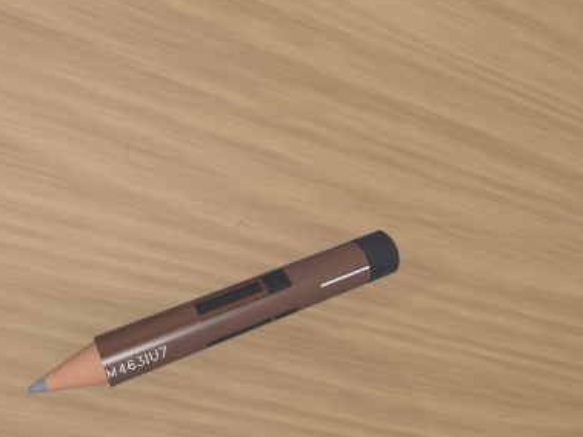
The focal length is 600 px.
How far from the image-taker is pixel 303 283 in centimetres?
19.5

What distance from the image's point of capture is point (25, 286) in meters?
0.180

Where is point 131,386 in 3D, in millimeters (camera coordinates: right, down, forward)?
(-51, 54, 190)

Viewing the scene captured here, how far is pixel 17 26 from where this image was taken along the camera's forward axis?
0.181 metres

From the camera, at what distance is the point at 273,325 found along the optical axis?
0.681ft

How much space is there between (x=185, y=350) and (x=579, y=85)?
0.197m

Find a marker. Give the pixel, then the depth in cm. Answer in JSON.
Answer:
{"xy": [223, 314], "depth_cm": 18.5}

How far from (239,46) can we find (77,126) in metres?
0.061

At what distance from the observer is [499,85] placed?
24.5 cm

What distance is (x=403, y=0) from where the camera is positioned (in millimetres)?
230

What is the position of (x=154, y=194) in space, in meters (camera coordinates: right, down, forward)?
(-0.045, -0.008, 0.195)

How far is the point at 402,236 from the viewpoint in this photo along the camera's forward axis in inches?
8.93

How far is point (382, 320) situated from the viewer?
0.731 feet
